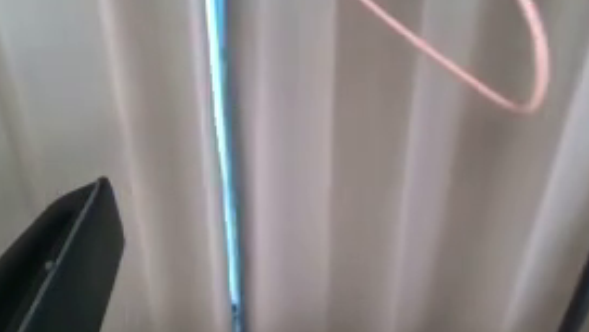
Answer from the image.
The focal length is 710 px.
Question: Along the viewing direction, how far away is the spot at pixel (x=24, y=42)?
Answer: It's roughly 72.1 cm from the lens.

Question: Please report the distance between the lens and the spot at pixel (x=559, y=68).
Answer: The camera is 77.3 cm from the spot at pixel (x=559, y=68).

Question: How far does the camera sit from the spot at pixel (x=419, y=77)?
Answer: The spot at pixel (x=419, y=77) sits about 76.1 cm away.

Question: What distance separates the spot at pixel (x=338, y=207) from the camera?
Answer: I'd say 94.3 cm.

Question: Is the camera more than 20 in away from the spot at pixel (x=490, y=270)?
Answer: yes

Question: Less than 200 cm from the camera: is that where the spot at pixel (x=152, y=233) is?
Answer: yes

